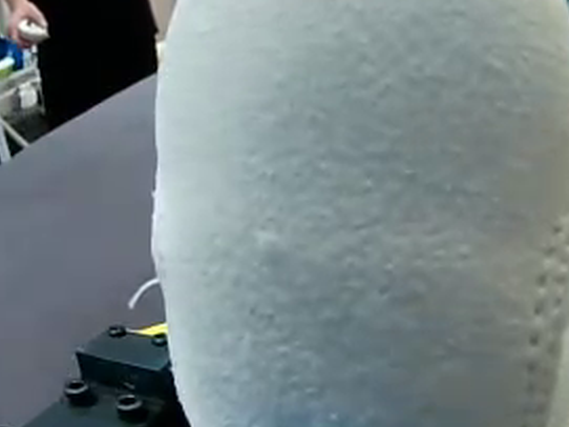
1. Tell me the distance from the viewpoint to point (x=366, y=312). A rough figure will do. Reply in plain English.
Seen from the camera, point (x=366, y=312) lies at a depth of 0.05 metres.
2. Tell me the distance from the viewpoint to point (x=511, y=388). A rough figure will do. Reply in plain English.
Seen from the camera, point (x=511, y=388) lies at a depth of 0.04 metres.
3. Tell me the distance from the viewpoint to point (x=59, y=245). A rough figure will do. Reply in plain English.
Seen from the camera, point (x=59, y=245) lies at a depth of 0.23 metres.
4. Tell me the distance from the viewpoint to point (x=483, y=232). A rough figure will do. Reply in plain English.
Seen from the camera, point (x=483, y=232) lies at a depth of 0.04 metres.
